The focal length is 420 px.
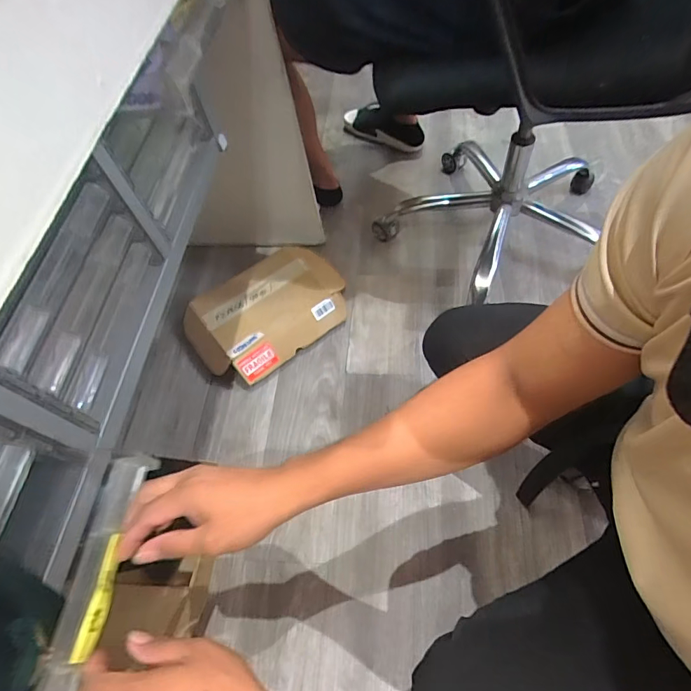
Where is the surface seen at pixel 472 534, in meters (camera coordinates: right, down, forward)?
(0.233, 0.345, 0.752)

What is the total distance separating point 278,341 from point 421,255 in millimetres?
442

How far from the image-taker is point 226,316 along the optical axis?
937 mm

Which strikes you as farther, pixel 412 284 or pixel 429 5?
pixel 412 284

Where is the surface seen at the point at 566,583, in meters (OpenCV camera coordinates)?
(0.233, 0.251, 0.426)

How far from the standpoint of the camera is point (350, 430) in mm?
889

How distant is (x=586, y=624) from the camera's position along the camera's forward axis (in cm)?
37.0

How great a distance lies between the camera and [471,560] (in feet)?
2.401

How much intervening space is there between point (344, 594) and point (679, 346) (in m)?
0.687

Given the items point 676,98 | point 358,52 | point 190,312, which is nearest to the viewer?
point 676,98

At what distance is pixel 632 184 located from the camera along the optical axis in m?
0.257

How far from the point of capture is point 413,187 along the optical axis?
1.256m

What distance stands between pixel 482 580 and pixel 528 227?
84.3 cm

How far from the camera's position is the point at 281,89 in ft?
2.349

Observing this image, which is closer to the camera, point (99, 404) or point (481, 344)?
point (99, 404)

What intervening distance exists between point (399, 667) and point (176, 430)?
0.593 metres

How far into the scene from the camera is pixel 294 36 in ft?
2.180

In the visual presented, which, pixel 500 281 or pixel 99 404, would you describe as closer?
pixel 99 404

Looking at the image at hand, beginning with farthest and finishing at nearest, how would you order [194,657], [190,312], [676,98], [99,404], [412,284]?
1. [412,284]
2. [190,312]
3. [676,98]
4. [99,404]
5. [194,657]

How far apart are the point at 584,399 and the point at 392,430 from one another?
0.175 metres

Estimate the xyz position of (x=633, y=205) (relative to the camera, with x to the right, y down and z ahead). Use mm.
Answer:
(180, -87, 253)

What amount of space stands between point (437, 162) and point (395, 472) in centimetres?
116.8

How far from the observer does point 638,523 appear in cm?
30.4
